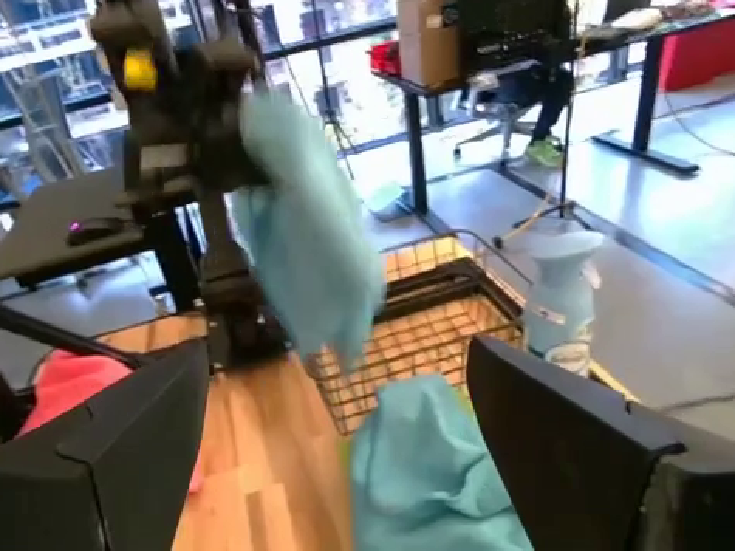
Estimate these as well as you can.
How far are you from the pale blue spray bottle at pixel (557, 318)? Measure from the fingertips. Answer in a sentence. The pale blue spray bottle at pixel (557, 318) sits 387 mm from the gripper's fingertips.
Still short of the light blue towel at pixel (430, 502) after the jaws advance 400 mm straight ahead? No
distance left right from fingers to the light blue towel at pixel (430, 502)? Answer in a sentence. The lateral offset of the light blue towel at pixel (430, 502) from the gripper fingertips is 107 mm to the right.
wrist camera vertical offset from the tool axis to the light blue towel at pixel (430, 502)
Answer in a sentence. Aligning the fingers with the light blue towel at pixel (430, 502), as seen in the wrist camera, takes a vertical move of 291 mm down.
